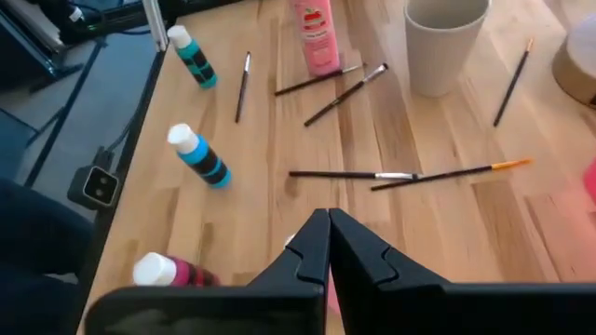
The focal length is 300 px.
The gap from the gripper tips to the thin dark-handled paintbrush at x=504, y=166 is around 297 mm.
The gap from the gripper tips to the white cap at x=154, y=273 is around 200 mm.
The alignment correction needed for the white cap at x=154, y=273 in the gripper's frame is 133 mm left and 110 mm down.
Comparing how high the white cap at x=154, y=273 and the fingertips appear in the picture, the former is lower.
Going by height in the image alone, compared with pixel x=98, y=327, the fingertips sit higher.
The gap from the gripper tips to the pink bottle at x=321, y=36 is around 345 mm.
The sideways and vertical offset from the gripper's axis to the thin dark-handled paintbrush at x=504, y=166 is 204 mm right and 56 mm down.
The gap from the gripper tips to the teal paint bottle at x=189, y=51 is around 423 mm.
